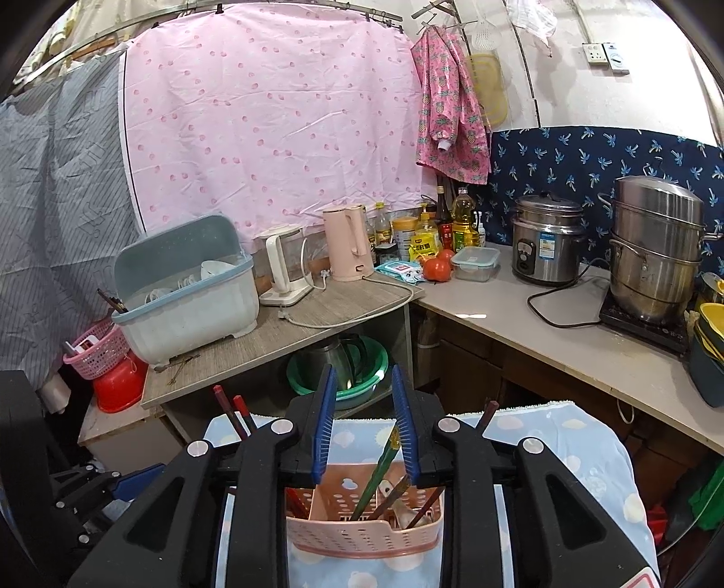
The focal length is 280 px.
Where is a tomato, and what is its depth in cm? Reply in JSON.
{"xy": [436, 268], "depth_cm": 87.2}
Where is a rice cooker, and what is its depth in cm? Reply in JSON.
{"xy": [548, 239], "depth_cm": 66.6}
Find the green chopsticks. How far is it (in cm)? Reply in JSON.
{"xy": [383, 461], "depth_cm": 22.3}
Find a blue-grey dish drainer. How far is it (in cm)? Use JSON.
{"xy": [190, 294], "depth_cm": 55.3}
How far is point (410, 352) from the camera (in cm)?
91.5
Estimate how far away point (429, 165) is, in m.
0.99
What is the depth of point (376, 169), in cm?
103.1
